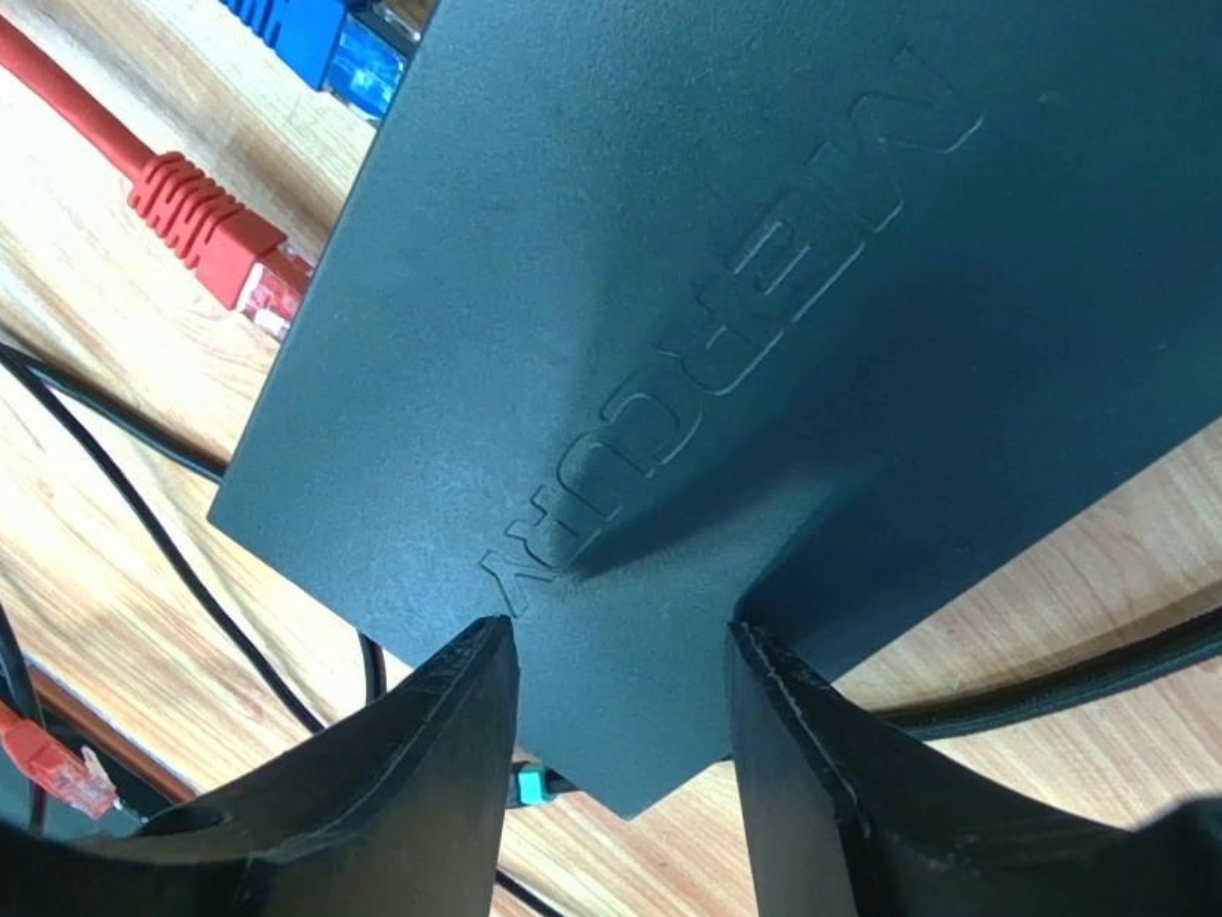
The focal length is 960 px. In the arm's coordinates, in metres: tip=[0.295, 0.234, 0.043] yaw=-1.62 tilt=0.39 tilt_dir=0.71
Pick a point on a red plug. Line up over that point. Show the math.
Red plug: at (225, 223)
Spot straight below the gripper: (641, 613)
Error right in the image ≈ -0.070 m
Error up in the image ≈ 0.055 m
Image right, in the arm's axes = (cos(yaw), sin(yaw)) = (cos(-1.62), sin(-1.62)) = (-0.049, -0.999)
Image up, in the arm's axes = (-sin(yaw), cos(yaw)) = (0.999, -0.049)
Move = error right × image right + error up × image up = -0.070 × (-0.049, -0.999) + 0.055 × (0.999, -0.049) = (0.058, 0.067) m
Goal = tip + move = (0.295, 0.234) + (0.058, 0.067) = (0.353, 0.301) m
Distance to move = √(0.058² + 0.067²) = 0.089 m
Already lined up (within 0.02 m)? 0.089 ≥ 0.02, so no
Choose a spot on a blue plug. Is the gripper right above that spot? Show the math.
Blue plug: at (335, 46)
Spot straight below the gripper: (641, 613)
Error right in the image ≈ -0.042 m
Error up in the image ≈ 0.081 m
Image right, in the arm's axes = (cos(yaw), sin(yaw)) = (cos(-1.62), sin(-1.62)) = (-0.049, -0.999)
Image up, in the arm's axes = (-sin(yaw), cos(yaw)) = (0.999, -0.049)
Move = error right × image right + error up × image up = -0.042 × (-0.049, -0.999) + 0.081 × (0.999, -0.049) = (0.083, 0.038) m
Goal = tip + move = (0.295, 0.234) + (0.083, 0.038) = (0.378, 0.272) m
Distance to move = √(0.083² + 0.038²) = 0.091 m
Lined up (within 0.02 m)? 0.091 ≥ 0.02, so no
